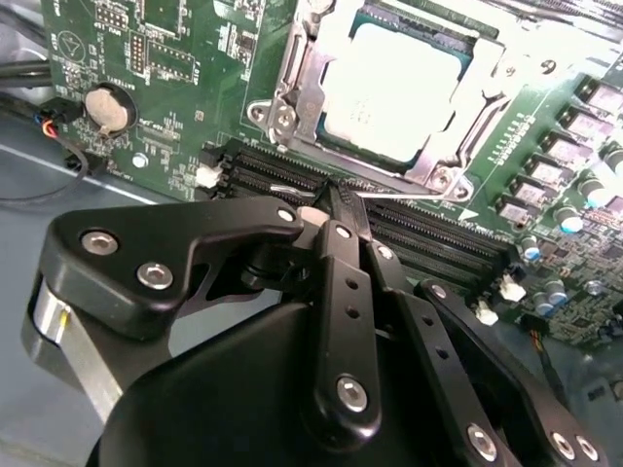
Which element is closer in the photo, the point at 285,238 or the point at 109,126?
the point at 285,238

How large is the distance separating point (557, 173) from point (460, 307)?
0.07 m

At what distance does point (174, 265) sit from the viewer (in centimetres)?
7.8

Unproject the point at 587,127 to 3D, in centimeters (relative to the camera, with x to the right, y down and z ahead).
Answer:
(10.0, -3.7, 13.7)

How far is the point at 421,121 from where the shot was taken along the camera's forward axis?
0.15m

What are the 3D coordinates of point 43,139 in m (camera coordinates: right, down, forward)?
(-0.146, -0.050, 0.208)

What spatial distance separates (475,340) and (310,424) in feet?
0.21

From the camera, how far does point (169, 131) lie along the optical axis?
0.593 feet

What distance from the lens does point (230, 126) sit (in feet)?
0.57

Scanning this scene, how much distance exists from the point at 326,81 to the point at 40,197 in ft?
0.46

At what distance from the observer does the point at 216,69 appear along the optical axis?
158mm

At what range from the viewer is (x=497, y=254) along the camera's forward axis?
18.2cm

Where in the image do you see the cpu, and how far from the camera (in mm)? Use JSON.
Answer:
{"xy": [395, 88], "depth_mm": 141}

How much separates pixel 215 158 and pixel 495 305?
145 millimetres

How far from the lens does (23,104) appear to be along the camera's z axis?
0.679 ft

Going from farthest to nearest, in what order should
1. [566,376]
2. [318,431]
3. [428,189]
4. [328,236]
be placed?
[566,376], [428,189], [328,236], [318,431]

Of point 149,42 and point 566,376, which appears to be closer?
point 149,42

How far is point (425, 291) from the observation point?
120mm
